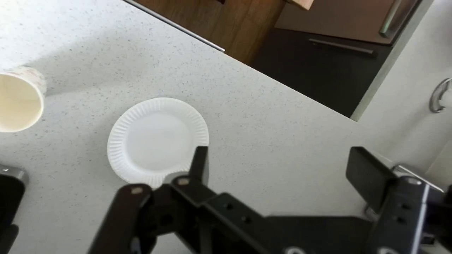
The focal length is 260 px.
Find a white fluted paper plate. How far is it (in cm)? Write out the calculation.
Pixel: (159, 131)
Opposite edges: (111, 165), (201, 116)
Size in pixels = sqrt((201 - 111)**2 + (165 - 116)**2) = 102 px
Actual size ~ 22.4 cm
Distance from the camera = focal length * actual size / size in pixels = 260 * 22.4 / 102 = 57.1 cm
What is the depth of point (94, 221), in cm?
61.3
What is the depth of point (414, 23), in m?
0.786
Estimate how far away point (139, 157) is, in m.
0.591
